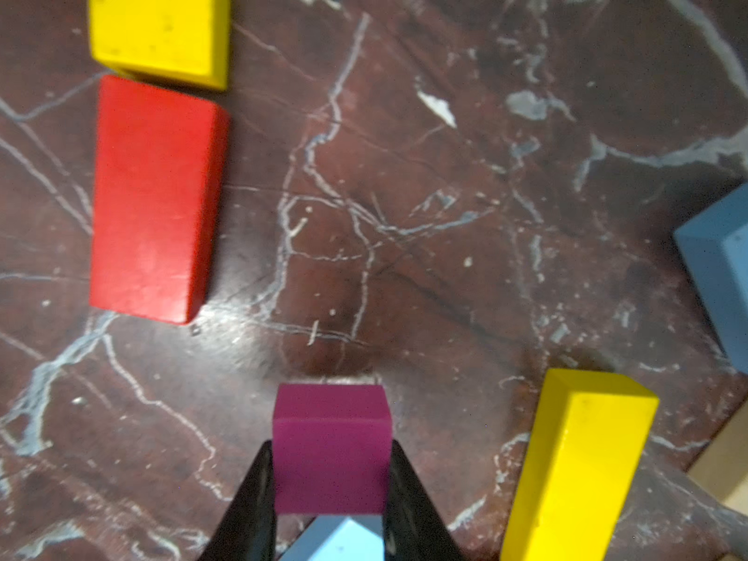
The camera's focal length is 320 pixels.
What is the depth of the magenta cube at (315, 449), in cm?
8.0
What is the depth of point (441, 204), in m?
0.104
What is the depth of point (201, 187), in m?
0.087
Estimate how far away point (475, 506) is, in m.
0.134
